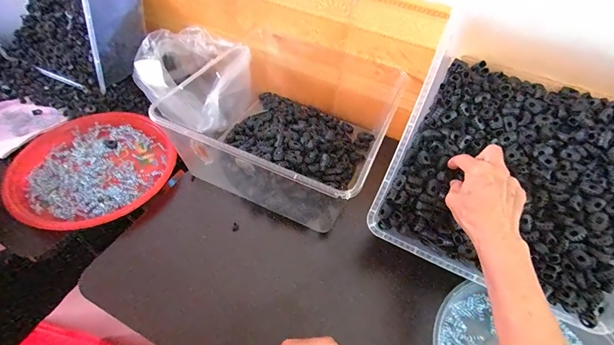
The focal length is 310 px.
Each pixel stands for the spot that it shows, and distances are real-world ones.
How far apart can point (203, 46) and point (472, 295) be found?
64.4 cm

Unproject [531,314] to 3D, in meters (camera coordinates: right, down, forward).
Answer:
(0.191, 0.121, 0.261)

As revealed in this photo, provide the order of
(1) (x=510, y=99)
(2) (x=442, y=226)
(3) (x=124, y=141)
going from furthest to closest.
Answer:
1. (3) (x=124, y=141)
2. (1) (x=510, y=99)
3. (2) (x=442, y=226)

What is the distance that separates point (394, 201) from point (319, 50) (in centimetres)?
32.9

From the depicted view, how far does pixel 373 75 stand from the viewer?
559mm

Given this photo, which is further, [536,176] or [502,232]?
[536,176]

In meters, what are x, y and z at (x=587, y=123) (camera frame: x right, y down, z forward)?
(0.363, -0.063, 0.398)

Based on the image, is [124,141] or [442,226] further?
[124,141]

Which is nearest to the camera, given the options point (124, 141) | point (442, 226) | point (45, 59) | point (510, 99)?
point (442, 226)

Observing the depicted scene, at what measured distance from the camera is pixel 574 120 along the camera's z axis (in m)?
0.406

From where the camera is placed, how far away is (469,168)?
13.93 inches

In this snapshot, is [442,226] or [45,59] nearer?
[442,226]

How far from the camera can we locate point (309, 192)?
472 mm

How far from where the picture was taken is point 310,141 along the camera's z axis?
51.2cm

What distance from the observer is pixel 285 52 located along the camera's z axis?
60.9 centimetres

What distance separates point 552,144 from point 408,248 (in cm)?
23.3

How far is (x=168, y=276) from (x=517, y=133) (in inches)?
21.15

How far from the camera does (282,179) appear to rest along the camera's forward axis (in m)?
0.468

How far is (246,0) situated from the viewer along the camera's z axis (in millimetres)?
588

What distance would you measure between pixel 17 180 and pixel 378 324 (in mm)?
599

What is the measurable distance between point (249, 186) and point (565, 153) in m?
0.432

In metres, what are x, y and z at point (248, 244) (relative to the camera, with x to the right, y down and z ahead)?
(-0.093, 0.114, 0.492)

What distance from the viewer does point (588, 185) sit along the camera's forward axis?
382mm
